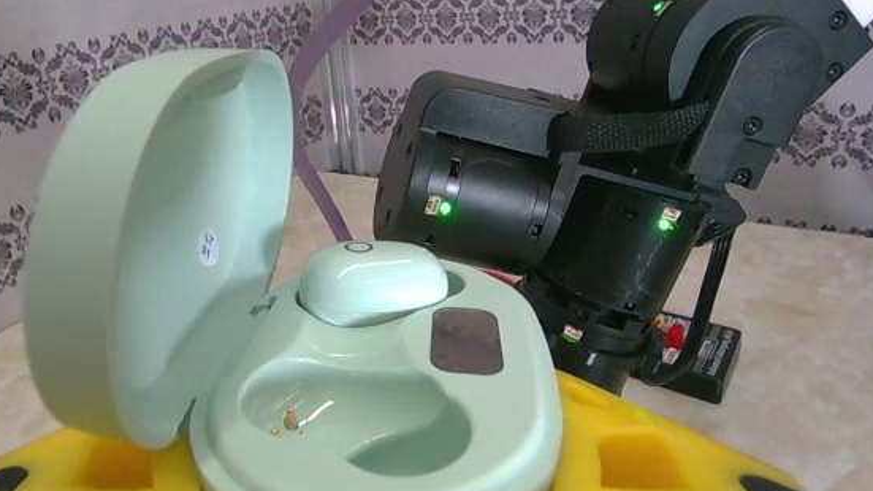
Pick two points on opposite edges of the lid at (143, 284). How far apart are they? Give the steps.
Physical size ≈ 3.9 cm
Edges: (106, 433), (202, 49)
Size in the image = √((202 − 106)² + (433 − 49)²) = 396 px
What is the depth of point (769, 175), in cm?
68.4
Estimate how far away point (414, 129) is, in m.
0.23
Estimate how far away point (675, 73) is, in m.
0.20
